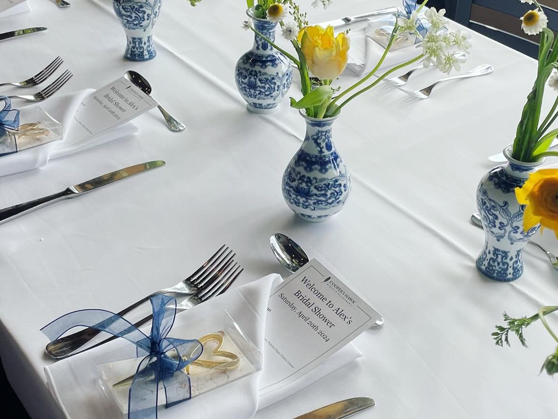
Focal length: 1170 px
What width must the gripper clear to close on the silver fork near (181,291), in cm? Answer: 2.3
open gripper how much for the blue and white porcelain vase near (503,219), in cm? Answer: 5.0
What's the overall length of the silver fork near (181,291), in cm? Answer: 18.6
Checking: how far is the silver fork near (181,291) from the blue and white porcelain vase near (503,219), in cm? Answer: 29.0
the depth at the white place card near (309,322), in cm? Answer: 99.3
